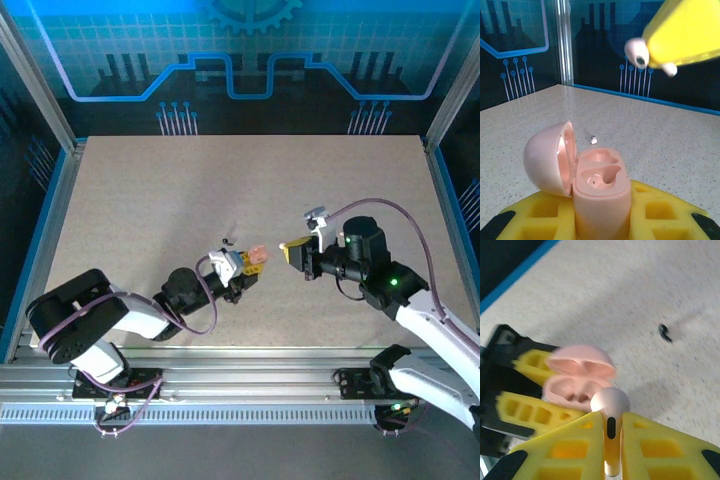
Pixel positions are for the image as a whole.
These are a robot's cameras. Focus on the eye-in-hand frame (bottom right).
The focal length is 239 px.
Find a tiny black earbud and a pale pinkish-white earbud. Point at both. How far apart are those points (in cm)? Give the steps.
Tiny black earbud: at (665, 333), depth: about 36.6 cm
Pale pinkish-white earbud: at (609, 402), depth: about 8.9 cm
Difference in the image plane: about 9.0 cm
Depth difference = 36.6 - 8.9 = 27.7 cm
Total distance = sqrt(difference in the image plane^2 + depth difference^2) = sqrt(9.0^2 + 27.7^2) = 29.1 cm
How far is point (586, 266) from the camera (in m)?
0.566
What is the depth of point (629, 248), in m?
0.538
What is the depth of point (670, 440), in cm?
7.0
